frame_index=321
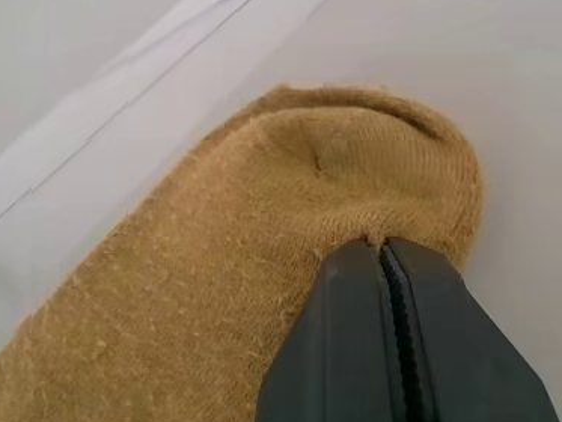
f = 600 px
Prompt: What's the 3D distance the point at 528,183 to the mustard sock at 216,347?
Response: 62mm

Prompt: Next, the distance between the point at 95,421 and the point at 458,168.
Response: 75mm

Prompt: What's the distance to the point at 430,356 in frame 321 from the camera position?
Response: 65mm

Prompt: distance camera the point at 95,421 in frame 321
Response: 94mm

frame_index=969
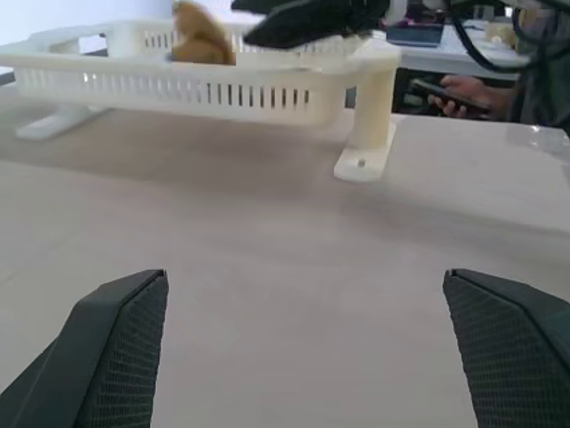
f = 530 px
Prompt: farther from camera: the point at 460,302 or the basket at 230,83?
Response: the basket at 230,83

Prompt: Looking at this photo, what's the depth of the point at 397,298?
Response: 307mm

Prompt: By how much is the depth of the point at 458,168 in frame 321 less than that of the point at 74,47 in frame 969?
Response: 505mm

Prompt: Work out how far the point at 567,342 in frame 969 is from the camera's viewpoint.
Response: 70mm

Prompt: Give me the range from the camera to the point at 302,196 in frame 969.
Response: 435mm

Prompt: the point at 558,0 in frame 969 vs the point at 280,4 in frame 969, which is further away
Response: the point at 280,4 in frame 969

